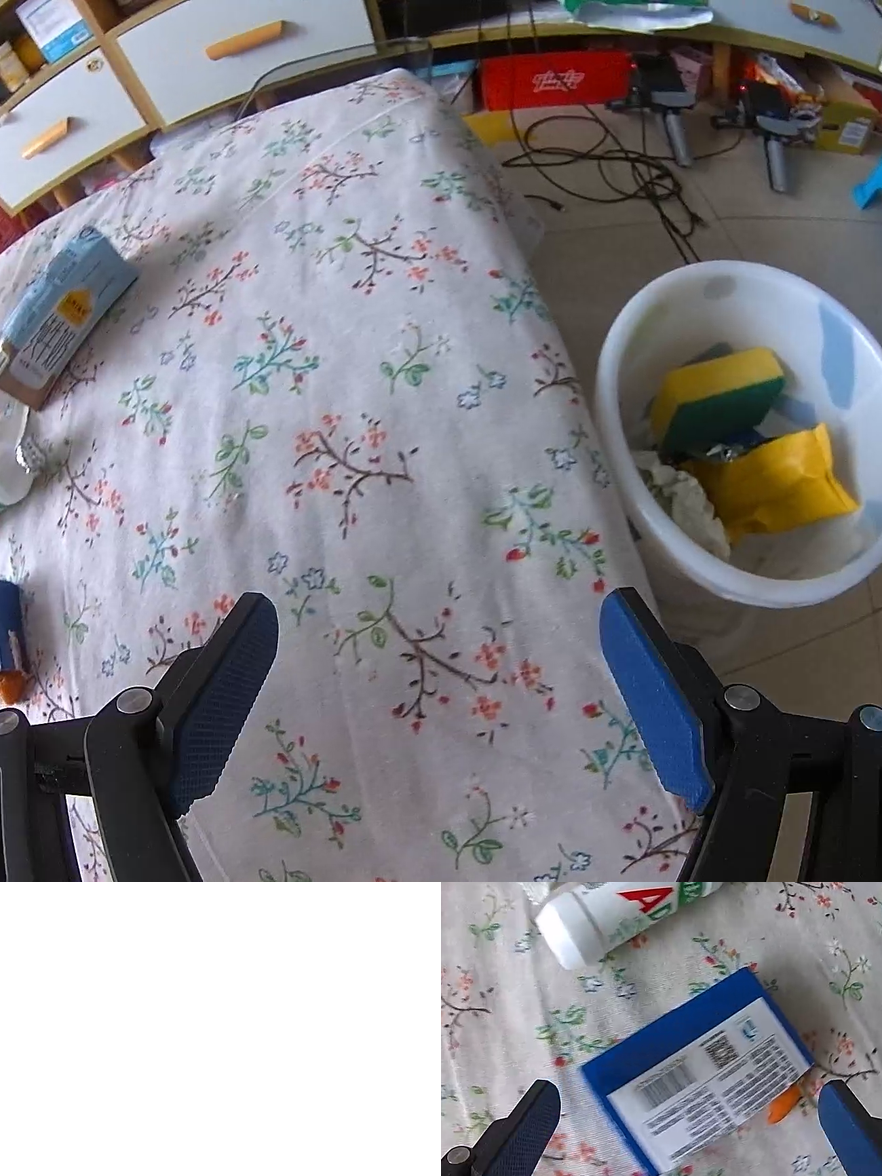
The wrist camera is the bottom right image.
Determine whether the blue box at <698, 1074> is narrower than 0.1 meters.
yes

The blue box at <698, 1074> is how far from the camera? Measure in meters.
approximately 0.138 meters

